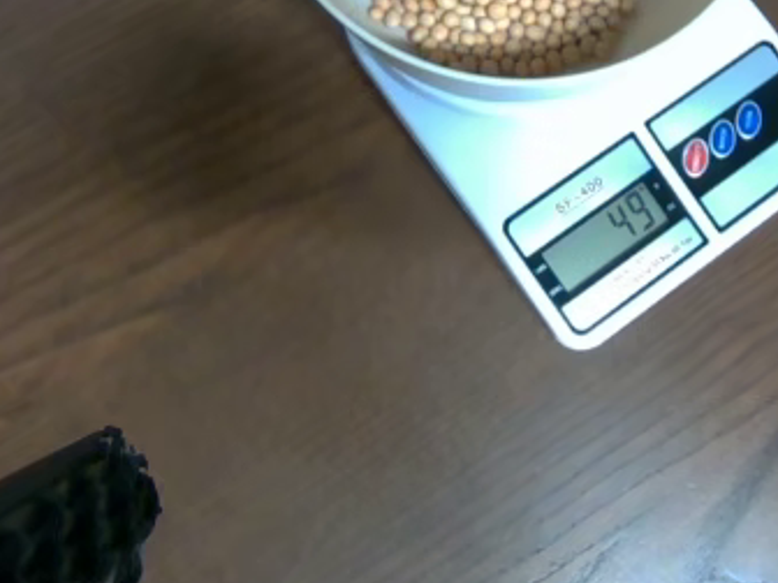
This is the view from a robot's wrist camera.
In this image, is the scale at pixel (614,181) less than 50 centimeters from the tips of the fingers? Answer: Yes.
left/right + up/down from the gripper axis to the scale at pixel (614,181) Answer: Right by 4.5 centimeters, down by 4.8 centimeters.
